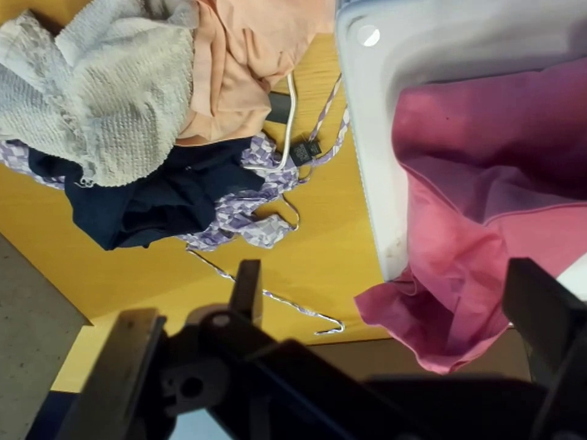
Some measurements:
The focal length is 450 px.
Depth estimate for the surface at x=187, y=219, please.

Roughly 572 millimetres.

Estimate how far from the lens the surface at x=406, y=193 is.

Roughly 357 millimetres.

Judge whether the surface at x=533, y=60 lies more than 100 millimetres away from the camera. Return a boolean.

True

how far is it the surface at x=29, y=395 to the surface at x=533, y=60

Roughly 917 millimetres.

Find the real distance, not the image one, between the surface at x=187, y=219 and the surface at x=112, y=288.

Roughly 354 millimetres.

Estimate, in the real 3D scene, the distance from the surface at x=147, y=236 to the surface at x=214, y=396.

Roughly 469 millimetres.

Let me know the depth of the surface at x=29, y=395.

Roughly 811 millimetres.

